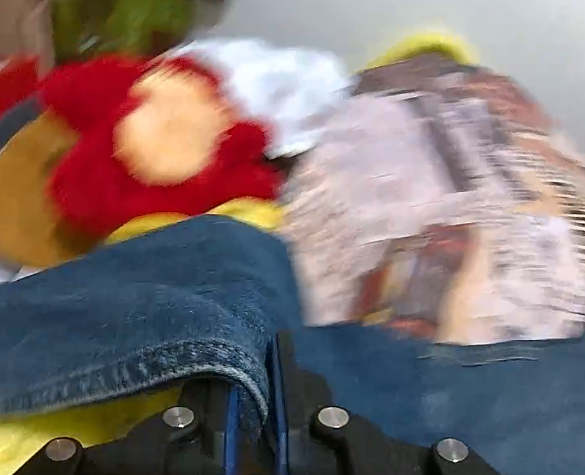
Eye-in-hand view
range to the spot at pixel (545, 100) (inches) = 47.1
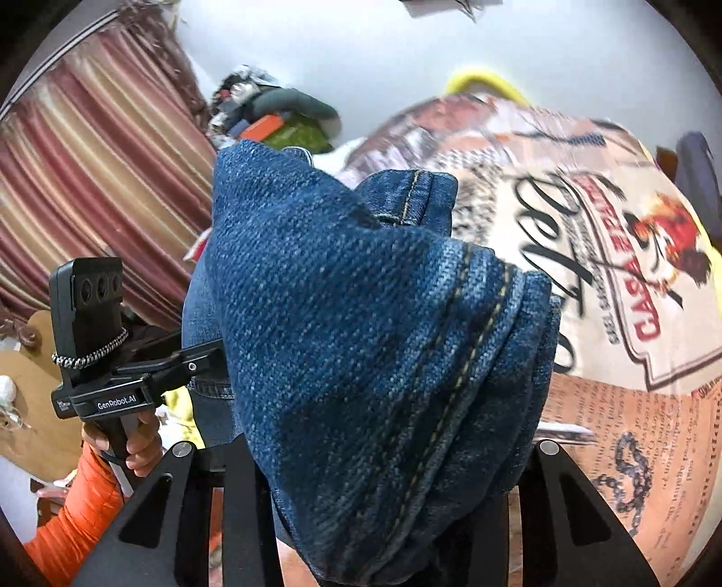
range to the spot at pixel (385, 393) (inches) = 1.9
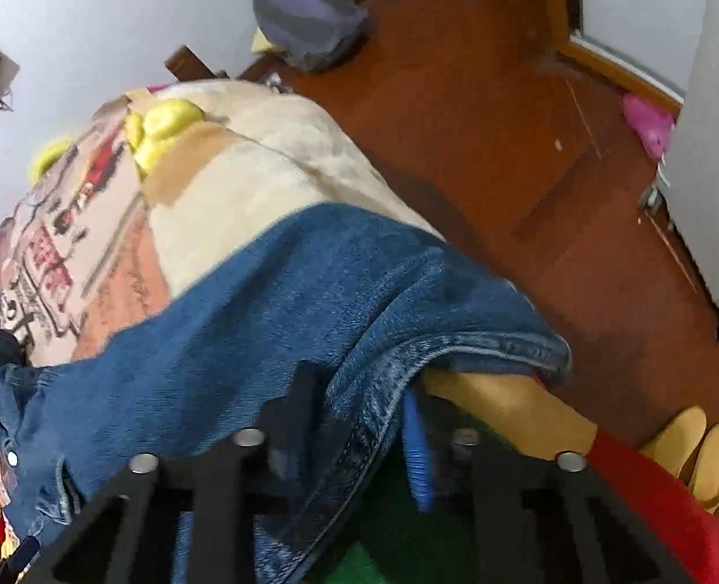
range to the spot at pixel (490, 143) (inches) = 30.1
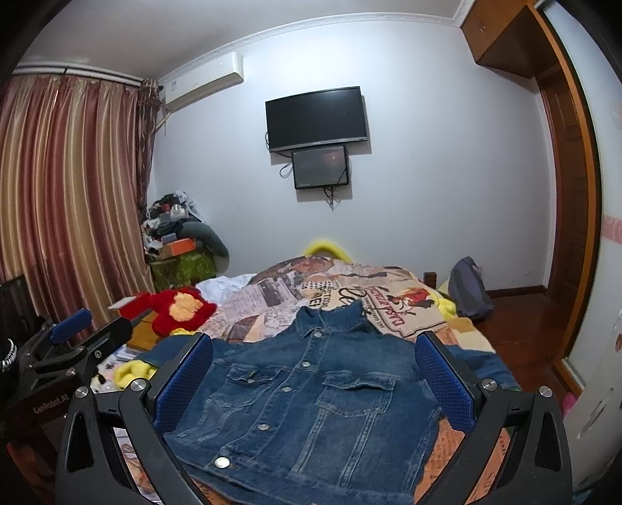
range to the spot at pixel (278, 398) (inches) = 14.1
